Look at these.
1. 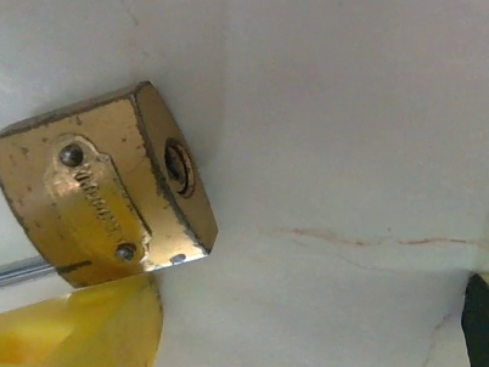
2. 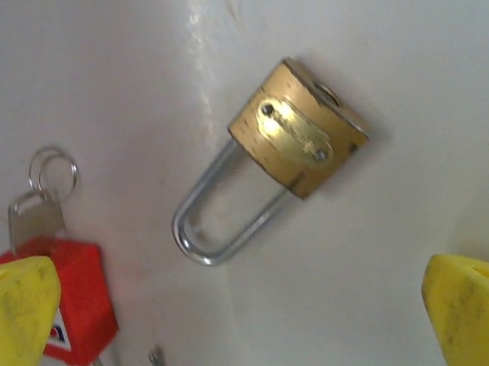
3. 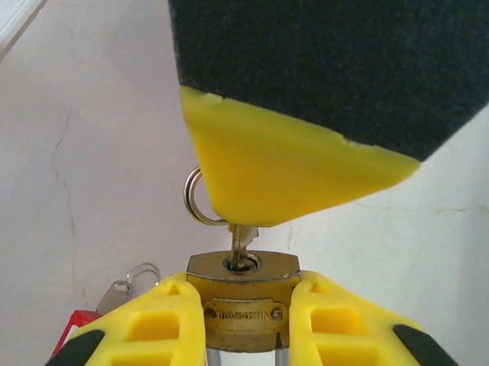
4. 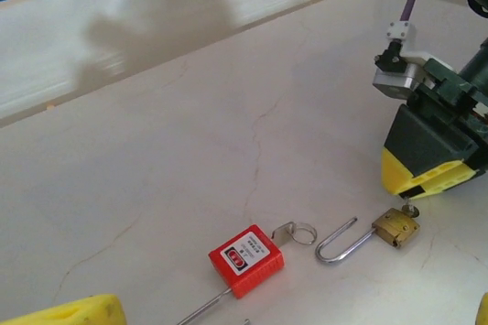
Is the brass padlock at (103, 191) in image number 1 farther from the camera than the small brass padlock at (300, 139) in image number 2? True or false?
false

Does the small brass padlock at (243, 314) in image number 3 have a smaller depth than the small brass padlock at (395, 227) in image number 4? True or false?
true

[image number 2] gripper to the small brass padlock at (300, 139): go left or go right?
right

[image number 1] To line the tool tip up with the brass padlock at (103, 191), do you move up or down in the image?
up

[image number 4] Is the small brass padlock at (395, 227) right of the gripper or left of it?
right

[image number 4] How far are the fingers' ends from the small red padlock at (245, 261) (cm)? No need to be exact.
18 cm

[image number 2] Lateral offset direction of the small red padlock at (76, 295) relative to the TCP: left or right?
left

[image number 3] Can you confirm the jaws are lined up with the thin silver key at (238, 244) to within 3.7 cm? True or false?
true

